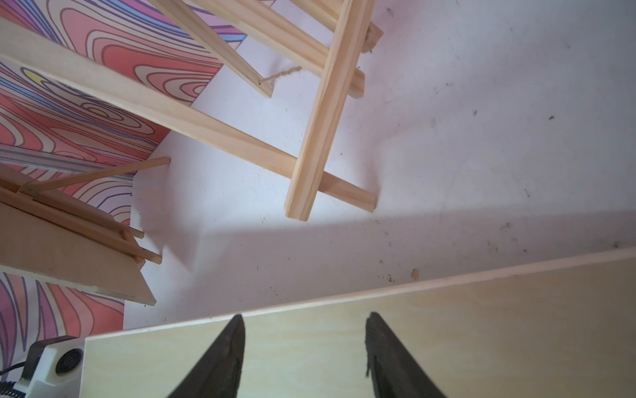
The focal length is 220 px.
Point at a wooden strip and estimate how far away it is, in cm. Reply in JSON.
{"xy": [294, 203], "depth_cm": 14.8}
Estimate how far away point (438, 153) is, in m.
0.171
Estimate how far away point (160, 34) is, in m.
0.403
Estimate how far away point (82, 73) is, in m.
0.108
